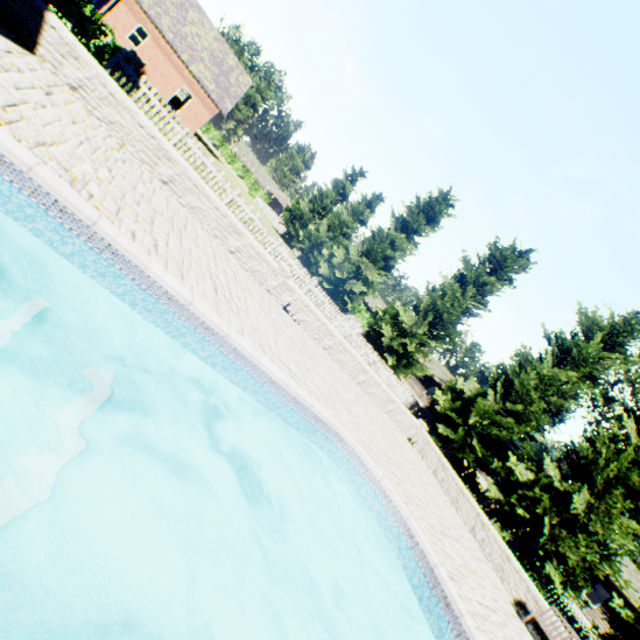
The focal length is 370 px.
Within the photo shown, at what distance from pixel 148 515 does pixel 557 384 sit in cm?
1812

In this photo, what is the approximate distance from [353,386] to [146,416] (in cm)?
875

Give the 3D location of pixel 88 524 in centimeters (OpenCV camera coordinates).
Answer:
(-301, 264, 484)

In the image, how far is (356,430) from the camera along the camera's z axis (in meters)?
9.51

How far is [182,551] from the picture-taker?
19.2 feet

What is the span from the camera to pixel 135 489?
230 inches

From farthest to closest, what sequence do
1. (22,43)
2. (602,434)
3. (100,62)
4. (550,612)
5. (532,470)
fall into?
(532,470) > (602,434) > (550,612) > (100,62) > (22,43)

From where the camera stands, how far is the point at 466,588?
854 centimetres

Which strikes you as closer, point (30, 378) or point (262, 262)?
point (30, 378)

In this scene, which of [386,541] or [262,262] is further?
[262,262]

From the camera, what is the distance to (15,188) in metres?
4.22

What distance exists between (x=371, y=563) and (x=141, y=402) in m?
5.94

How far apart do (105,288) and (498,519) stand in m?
16.6

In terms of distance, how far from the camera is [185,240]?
303 inches

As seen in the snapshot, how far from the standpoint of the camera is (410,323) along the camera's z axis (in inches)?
894

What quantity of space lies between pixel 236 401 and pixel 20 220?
4299 millimetres

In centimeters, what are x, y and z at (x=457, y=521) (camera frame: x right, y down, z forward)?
(487, 716, 1372)

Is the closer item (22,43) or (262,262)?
(22,43)

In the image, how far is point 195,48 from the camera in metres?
31.1

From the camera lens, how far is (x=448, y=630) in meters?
6.99

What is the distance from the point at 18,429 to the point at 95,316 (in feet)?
5.47

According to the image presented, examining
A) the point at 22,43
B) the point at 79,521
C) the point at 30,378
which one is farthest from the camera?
the point at 22,43

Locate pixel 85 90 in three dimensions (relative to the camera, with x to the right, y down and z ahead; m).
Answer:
(-5.03, -4.93, 7.67)
